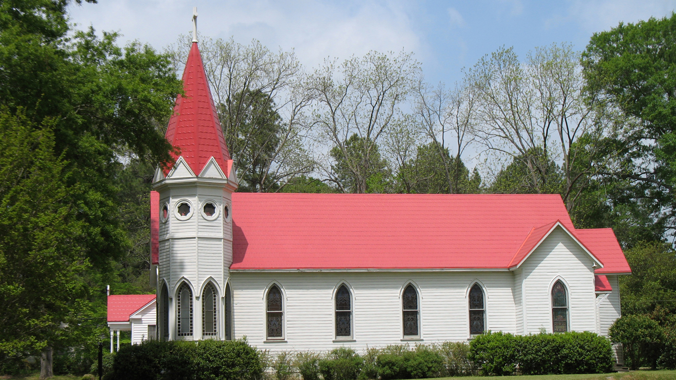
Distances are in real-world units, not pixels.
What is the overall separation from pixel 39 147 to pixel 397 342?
49.7ft

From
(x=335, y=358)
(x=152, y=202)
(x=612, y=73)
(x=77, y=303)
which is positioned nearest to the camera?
(x=77, y=303)

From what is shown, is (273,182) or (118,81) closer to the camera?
(118,81)

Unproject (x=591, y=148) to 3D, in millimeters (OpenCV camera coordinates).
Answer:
(16987, -2768, 45812)

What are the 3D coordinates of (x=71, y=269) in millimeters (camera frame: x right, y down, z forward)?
(-7185, 2151, 18406)

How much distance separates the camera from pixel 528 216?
30.4 meters

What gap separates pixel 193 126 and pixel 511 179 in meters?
26.4

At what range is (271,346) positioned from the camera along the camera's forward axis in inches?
1032

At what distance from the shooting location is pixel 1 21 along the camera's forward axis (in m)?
21.0

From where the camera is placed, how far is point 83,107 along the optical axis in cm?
2267

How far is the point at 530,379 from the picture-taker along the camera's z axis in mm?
22234

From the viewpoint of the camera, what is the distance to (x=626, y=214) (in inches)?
2032

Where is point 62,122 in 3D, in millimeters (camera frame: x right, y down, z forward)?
(-8751, -2131, 21734)

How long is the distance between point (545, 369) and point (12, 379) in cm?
2711

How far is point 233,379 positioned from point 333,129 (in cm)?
3067

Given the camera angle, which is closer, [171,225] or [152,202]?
[171,225]

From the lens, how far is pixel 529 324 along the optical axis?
26.8 meters

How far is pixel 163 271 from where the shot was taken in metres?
26.0

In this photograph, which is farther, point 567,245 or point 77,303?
point 567,245

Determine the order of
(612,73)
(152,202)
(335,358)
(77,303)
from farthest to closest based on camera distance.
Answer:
(612,73) → (152,202) → (335,358) → (77,303)

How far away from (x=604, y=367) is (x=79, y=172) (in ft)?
64.8

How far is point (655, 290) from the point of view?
38.2 meters

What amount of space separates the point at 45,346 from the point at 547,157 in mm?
36822
